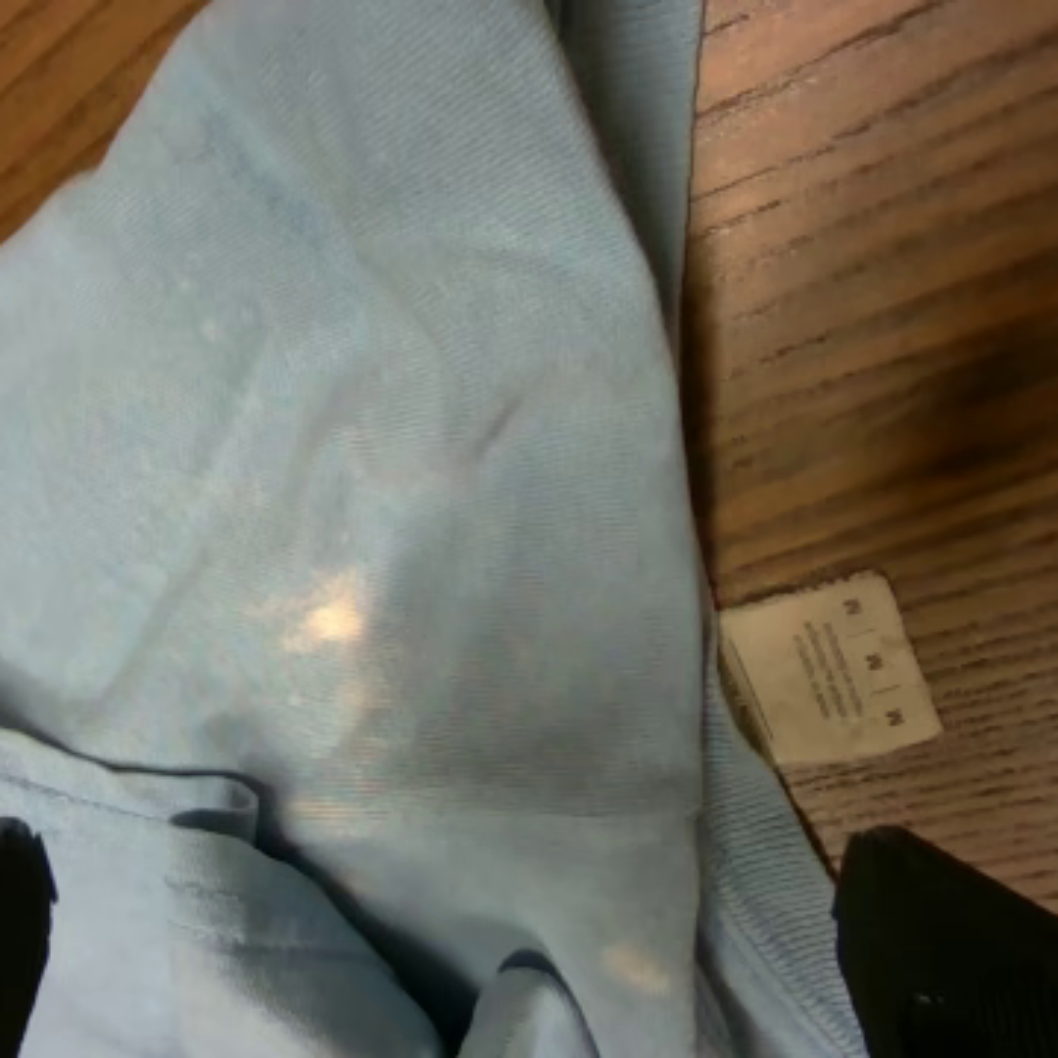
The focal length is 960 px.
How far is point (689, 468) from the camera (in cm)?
13.7
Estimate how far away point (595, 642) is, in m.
0.144
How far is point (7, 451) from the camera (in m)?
0.178
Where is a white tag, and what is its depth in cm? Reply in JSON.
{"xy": [824, 680], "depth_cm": 13.9}
